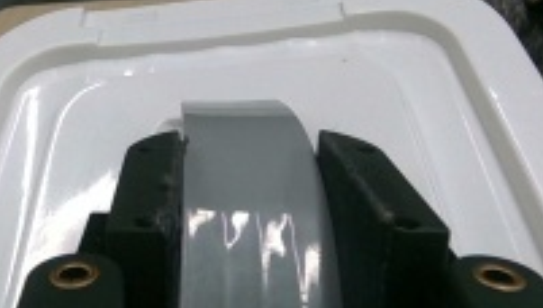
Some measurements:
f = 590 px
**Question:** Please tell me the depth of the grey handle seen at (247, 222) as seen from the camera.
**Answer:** Approximately 81 millimeters.

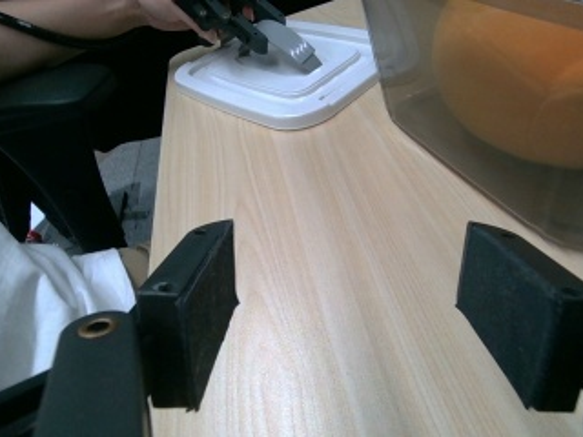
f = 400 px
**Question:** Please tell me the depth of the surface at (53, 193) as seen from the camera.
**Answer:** Approximately 507 millimeters.

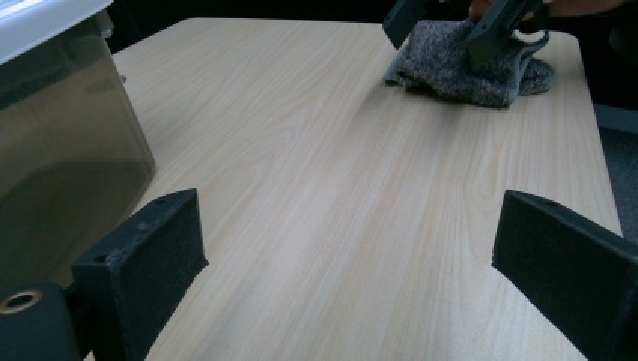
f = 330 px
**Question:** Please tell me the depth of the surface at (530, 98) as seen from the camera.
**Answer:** Approximately 289 millimeters.

